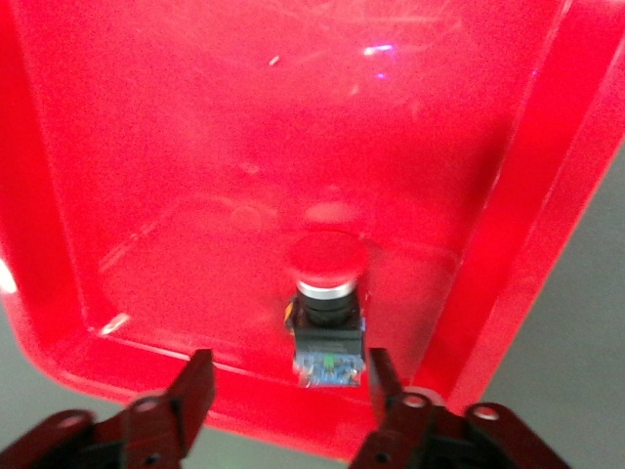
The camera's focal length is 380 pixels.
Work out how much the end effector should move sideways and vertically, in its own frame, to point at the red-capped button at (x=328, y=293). right by 16 millimetres / up by 35 millimetres
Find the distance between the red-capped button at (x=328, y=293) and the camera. about 178 millimetres
